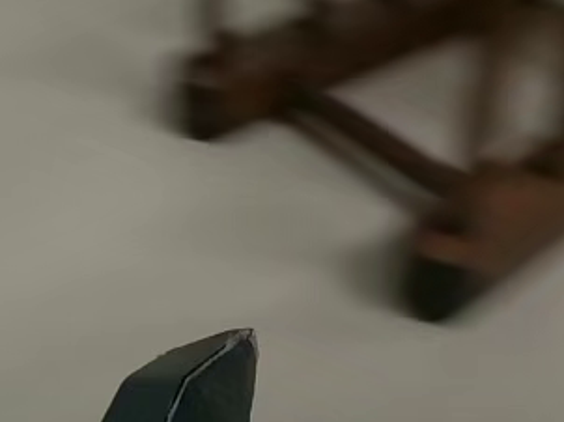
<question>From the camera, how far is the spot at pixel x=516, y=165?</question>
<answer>Roughly 0.192 metres.</answer>
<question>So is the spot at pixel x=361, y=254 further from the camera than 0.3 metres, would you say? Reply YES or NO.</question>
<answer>NO.</answer>
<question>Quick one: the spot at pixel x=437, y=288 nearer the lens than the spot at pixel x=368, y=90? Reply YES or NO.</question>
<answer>YES.</answer>
